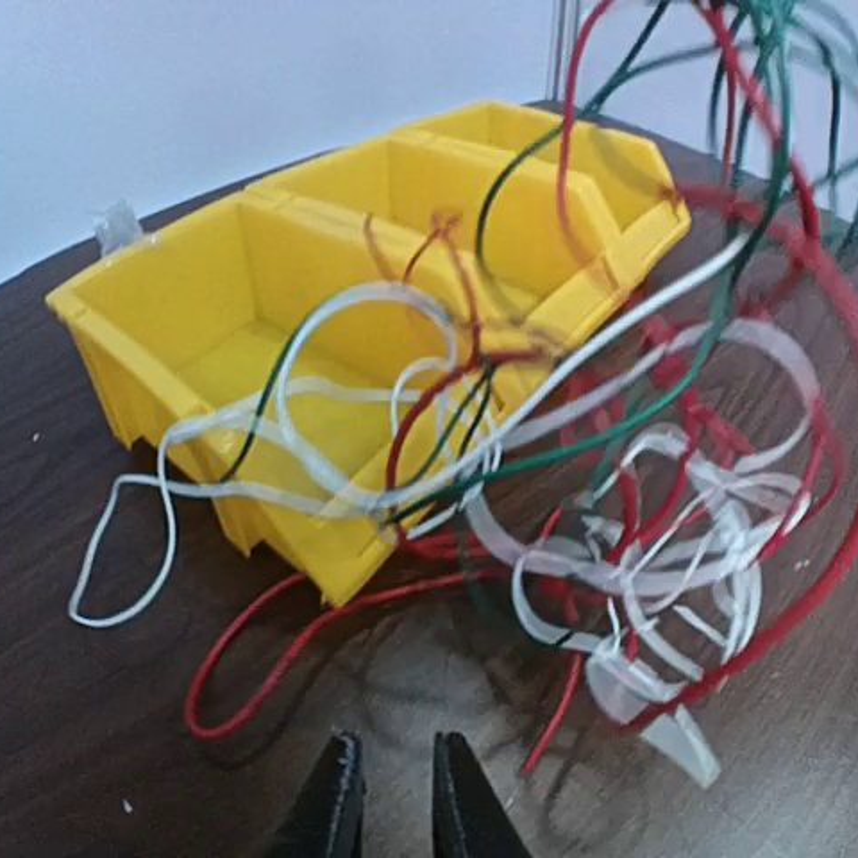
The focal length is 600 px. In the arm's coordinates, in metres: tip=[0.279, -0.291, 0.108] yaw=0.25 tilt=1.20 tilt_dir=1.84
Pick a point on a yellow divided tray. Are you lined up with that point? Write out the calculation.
Yellow divided tray: pixel (185, 320)
Going straight down, the gripper lands at: (405, 834)
Error right in the image: about -0.113 m
Error up in the image: about 0.222 m
Image right, in the arm's axes = (cos(yaw), sin(yaw)) = (cos(0.25), sin(0.25)) = (0.969, 0.247)
Image up, in the arm's axes = (-sin(yaw), cos(yaw)) = (-0.247, 0.969)
Move = error right * image right + error up * image up = -0.113 * (0.969, 0.247) + 0.222 * (-0.247, 0.969) = (-0.164, 0.187) m
New position = tip + move = (0.279, -0.291) + (-0.164, 0.187) = (0.115, -0.104) m
Length of the move = sqrt((-0.164)^2 + 0.187^2) = 0.249 m
Lined up (within 0.02 m)? 0.249 >= 0.02, so no
